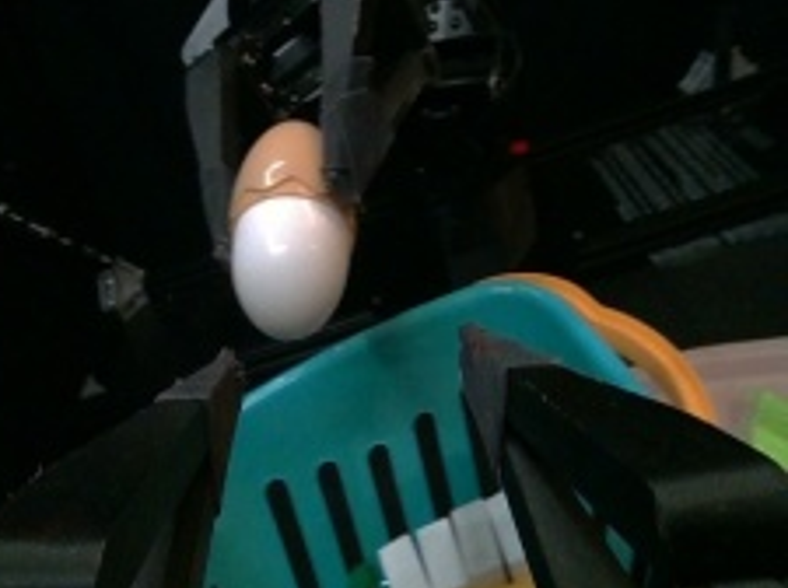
Question: Quick check: how far is the teal basket @ (x=365, y=442) from the egg @ (x=292, y=239) in cm?
Answer: About 20 centimetres

Question: Find the true width of the egg @ (x=292, y=239). [cm]
Answer: About 4 centimetres

Question: Which is at less depth: the teal basket @ (x=365, y=442) or the egg @ (x=292, y=239)?
Answer: The egg

